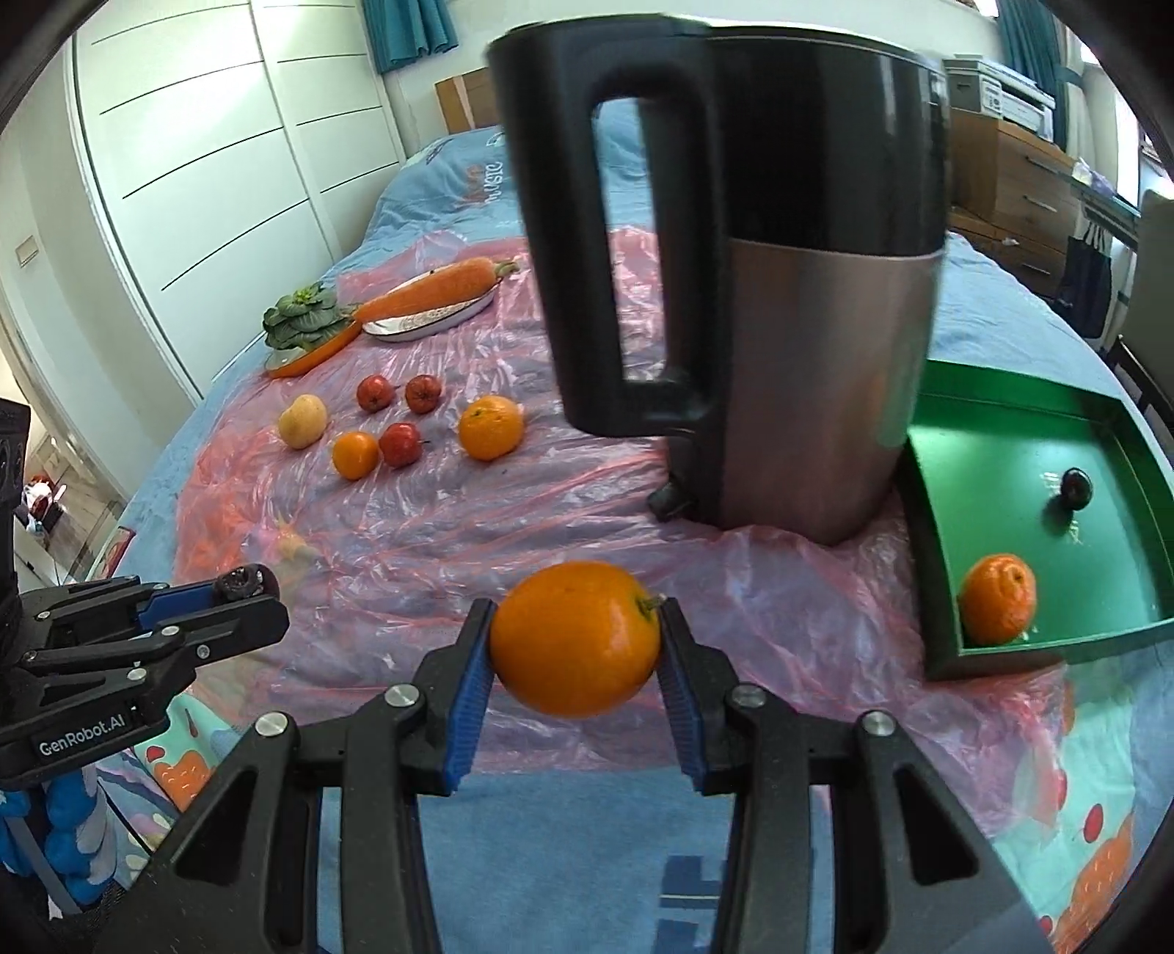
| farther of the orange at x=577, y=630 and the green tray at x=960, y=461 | the green tray |
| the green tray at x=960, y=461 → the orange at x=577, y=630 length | 11 inches |
